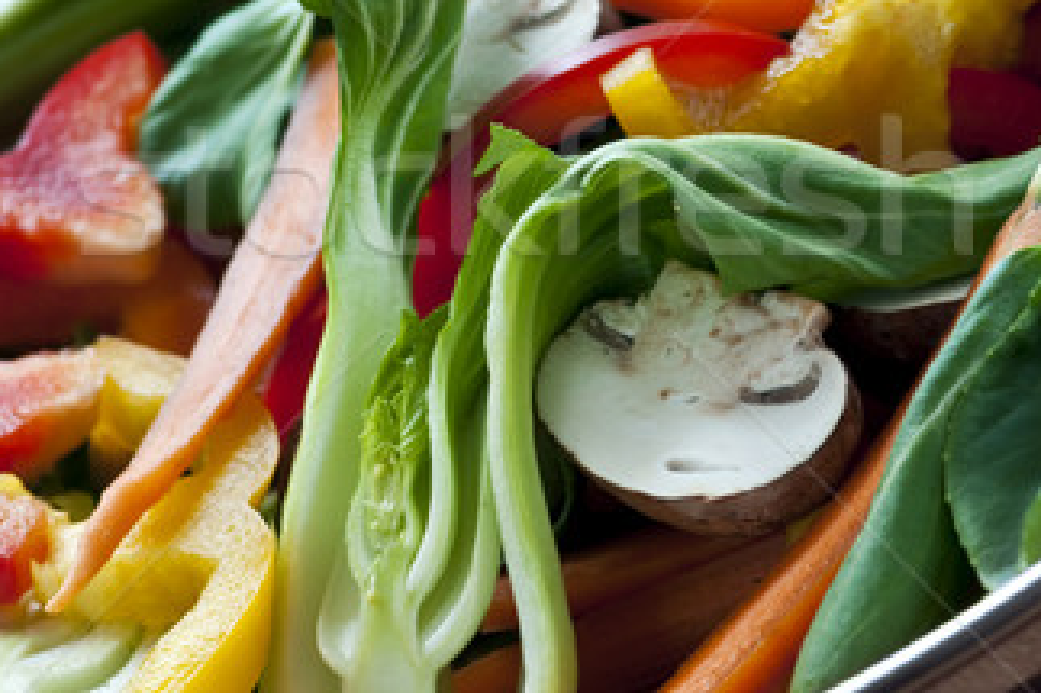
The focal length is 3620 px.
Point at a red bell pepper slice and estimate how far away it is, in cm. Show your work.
Location: (568, 117)
Edges: (420, 224), (733, 24)
Apparent size = sqrt((733 - 420)^2 + (224 - 24)^2) = 371 px
True size: about 5.4 cm
Distance = focal length * true size / apparent size = 3620 * 5.4 / 371 = 52.7 cm
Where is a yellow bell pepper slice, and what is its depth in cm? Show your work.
Location: (829, 72)
Edges: (623, 127), (942, 40)
Apparent size = sqrt((942 - 623)^2 + (127 - 40)^2) = 331 px
True size: about 4.8 cm
Distance = focal length * true size / apparent size = 3620 * 4.8 / 331 = 52.5 cm
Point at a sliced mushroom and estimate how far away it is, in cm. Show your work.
Location: (704, 404)
Edges: (539, 369), (858, 436)
Apparent size = sqrt((858 - 539)^2 + (436 - 369)^2) = 326 px
True size: about 4.3 cm
Distance = focal length * true size / apparent size = 3620 * 4.3 / 326 = 47.7 cm
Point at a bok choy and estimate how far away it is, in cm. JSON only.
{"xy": [398, 427], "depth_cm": 49.5}
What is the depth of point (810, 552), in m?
0.47
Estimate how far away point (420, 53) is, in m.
0.53
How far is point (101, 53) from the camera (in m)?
0.59
